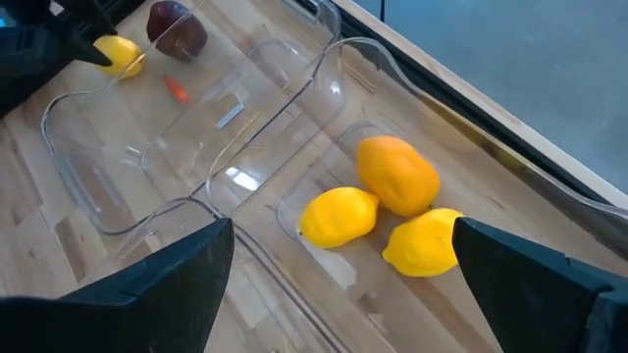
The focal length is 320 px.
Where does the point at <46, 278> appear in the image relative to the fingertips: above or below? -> Below.
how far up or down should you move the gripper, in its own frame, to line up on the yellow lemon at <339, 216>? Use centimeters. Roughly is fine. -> Down by 7 cm.
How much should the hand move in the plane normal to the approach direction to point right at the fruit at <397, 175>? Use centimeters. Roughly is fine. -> Right by 5 cm and down by 3 cm.
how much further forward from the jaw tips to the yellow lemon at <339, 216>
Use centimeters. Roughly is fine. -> 14 cm.
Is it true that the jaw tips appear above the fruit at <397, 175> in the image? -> No.
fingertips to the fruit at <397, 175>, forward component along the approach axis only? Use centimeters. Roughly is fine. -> 15 cm.
